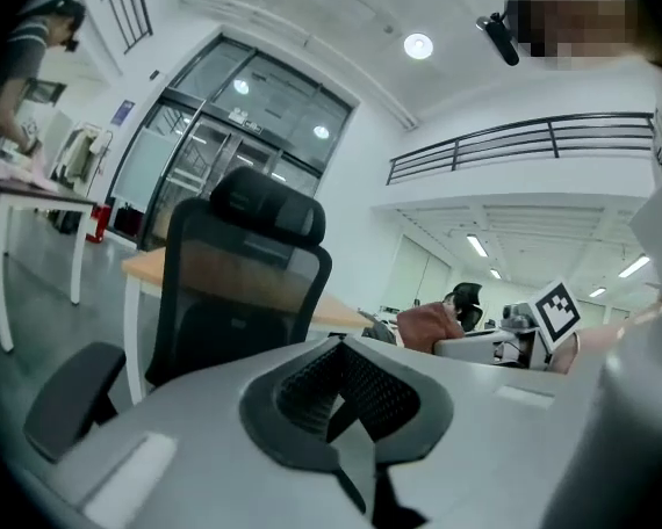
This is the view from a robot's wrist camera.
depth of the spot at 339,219 327.2 cm or so.
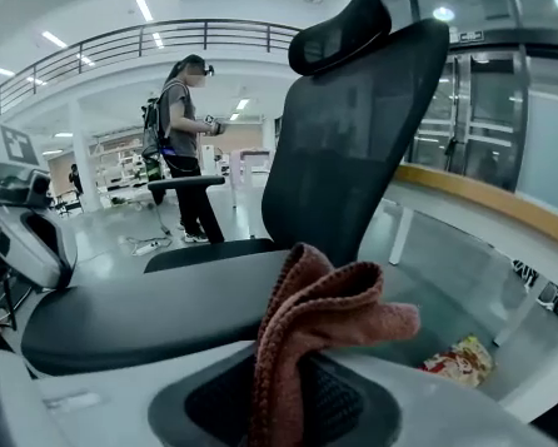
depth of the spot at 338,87 36.4 cm or so.
